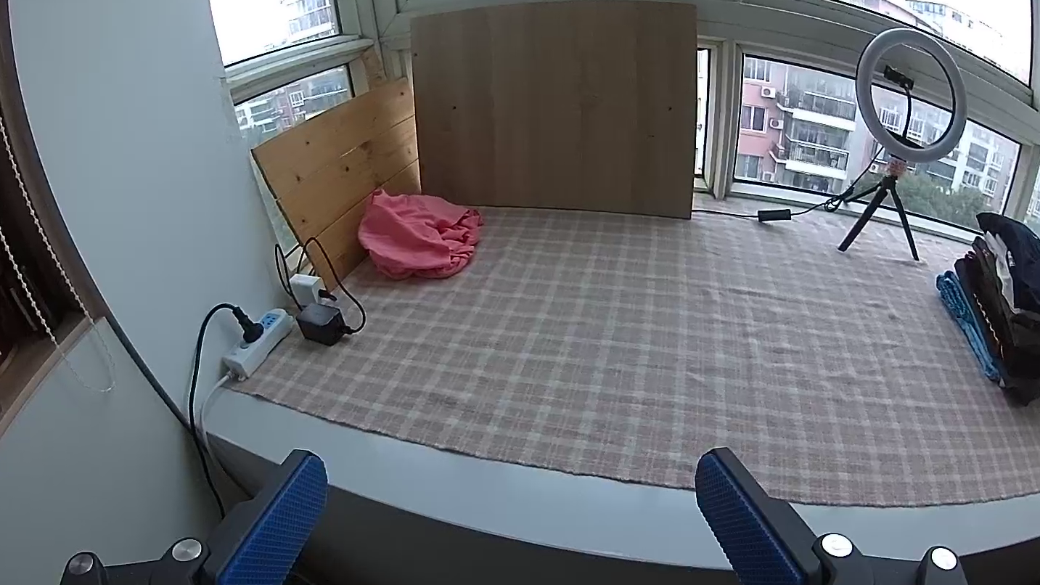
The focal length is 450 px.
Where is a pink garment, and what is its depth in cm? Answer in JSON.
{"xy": [415, 236], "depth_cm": 68.5}
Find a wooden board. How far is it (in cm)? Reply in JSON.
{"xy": [548, 105], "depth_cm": 75.1}
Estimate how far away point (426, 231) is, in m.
0.706
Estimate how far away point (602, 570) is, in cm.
36.0
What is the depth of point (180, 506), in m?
0.464
